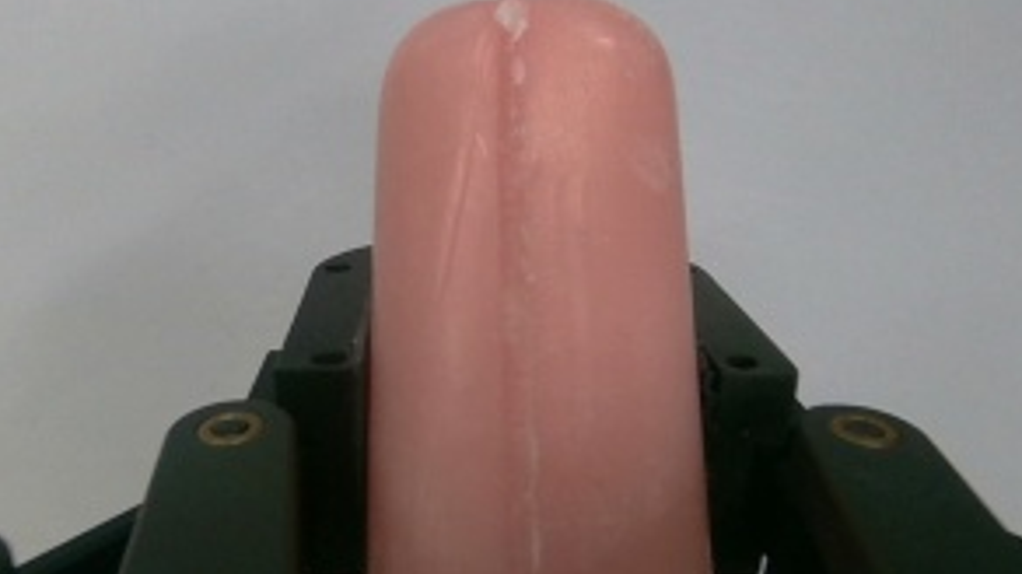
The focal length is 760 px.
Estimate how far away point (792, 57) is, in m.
0.187
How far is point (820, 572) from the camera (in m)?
0.069
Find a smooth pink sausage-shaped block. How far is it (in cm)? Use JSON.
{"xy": [540, 572], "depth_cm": 6.8}
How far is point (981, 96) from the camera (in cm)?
18.8
